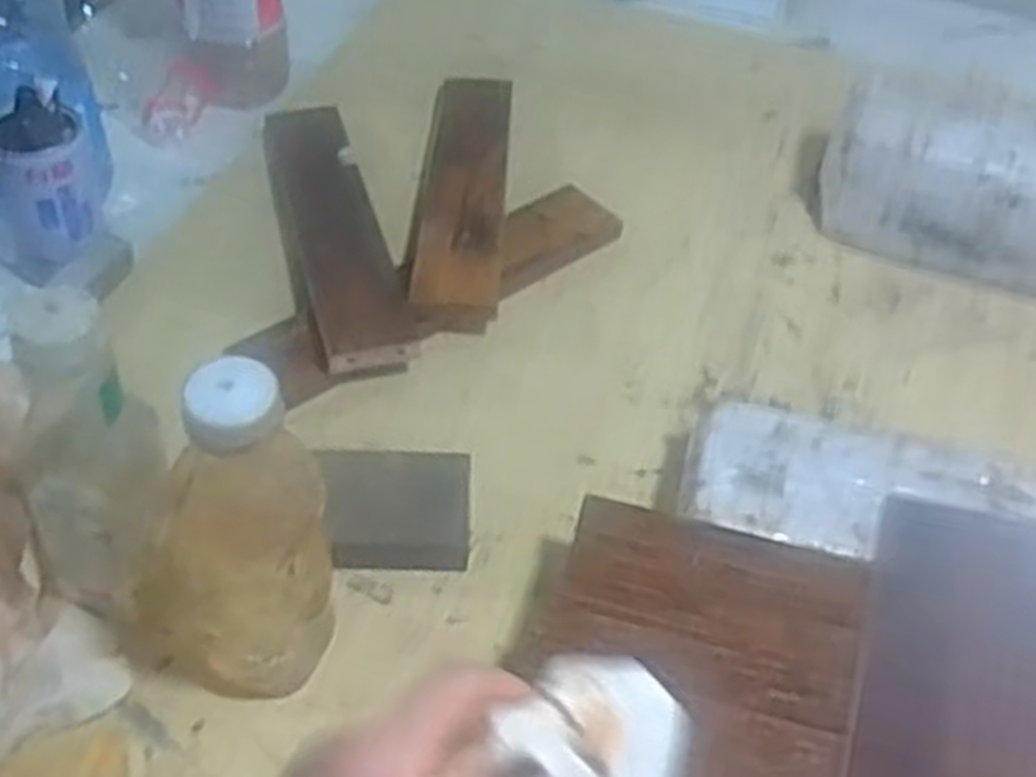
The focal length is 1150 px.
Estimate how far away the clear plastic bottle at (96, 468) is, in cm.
56.2
